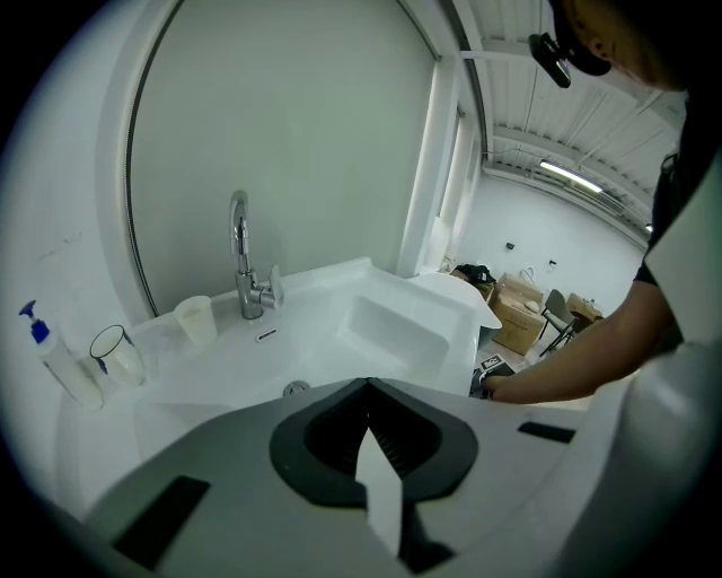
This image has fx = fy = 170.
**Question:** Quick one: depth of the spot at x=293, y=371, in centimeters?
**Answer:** About 39.3 cm

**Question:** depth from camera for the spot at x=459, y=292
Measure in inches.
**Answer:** About 50.5 in

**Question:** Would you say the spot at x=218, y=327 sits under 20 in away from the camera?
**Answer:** Yes

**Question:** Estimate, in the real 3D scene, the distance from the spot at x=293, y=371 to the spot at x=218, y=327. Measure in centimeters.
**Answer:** About 20.8 cm

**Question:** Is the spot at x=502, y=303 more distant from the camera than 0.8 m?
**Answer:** Yes

